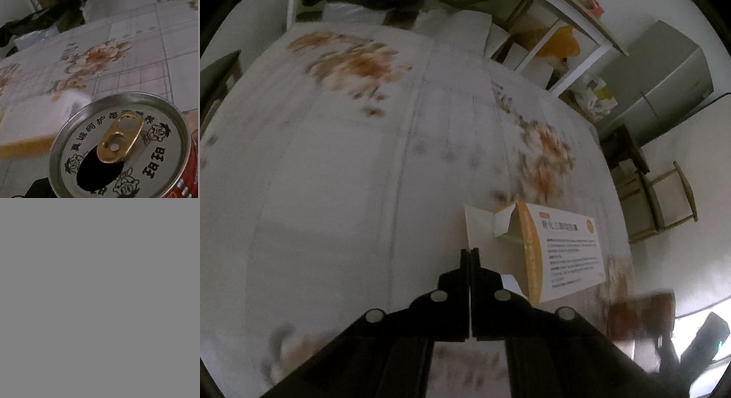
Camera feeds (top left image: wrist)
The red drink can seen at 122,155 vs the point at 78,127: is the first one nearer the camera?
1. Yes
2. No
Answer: 1
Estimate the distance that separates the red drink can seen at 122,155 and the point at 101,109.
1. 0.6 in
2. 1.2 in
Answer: 2
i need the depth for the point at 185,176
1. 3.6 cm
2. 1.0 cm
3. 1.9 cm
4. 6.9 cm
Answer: 4
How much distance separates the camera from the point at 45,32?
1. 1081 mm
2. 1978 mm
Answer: 1
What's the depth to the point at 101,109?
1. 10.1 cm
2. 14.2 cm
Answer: 1
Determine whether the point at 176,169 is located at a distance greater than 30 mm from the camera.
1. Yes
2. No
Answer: 1
